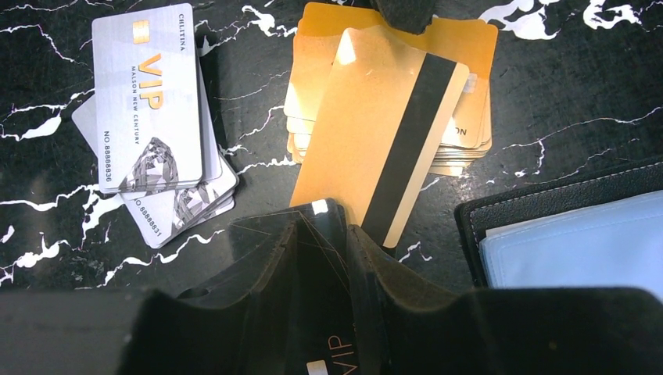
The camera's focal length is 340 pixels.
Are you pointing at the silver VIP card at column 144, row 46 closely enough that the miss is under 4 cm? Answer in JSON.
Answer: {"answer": false}
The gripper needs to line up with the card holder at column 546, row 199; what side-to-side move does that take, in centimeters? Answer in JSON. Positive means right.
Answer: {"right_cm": 10.3}
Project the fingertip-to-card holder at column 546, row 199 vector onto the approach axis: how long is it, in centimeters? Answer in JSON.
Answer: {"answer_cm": 1.2}
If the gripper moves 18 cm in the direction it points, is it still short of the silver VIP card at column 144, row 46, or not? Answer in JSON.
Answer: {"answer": false}
